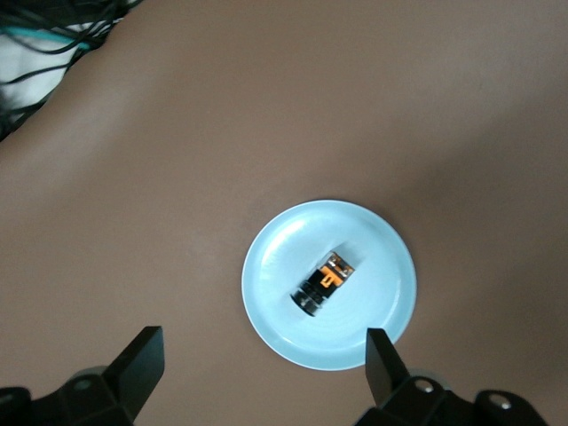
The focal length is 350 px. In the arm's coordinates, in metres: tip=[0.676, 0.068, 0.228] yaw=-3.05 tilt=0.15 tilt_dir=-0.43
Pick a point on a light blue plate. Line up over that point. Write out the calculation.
Light blue plate: at (377, 297)
Going straight down, the gripper lands at: (303, 270)
Error right in the picture ≈ 0.080 m
Error up in the picture ≈ -0.030 m
Picture right, in the arm's axes = (cos(yaw), sin(yaw)) = (cos(-3.05), sin(-3.05)) = (-0.996, -0.091)
Picture up, in the arm's axes = (-sin(yaw), cos(yaw)) = (0.091, -0.996)
Move = error right · picture right + error up · picture up = 0.080 · (-0.996, -0.091) + (-0.030) · (0.091, -0.996) = (-0.082, 0.023) m
New position = tip + move = (0.676, 0.068) + (-0.082, 0.023) = (0.594, 0.091) m
Length of the move = √((-0.082)² + 0.023²) = 0.085 m
Already lined up (within 0.02 m)? 0.085 ≥ 0.02, so no
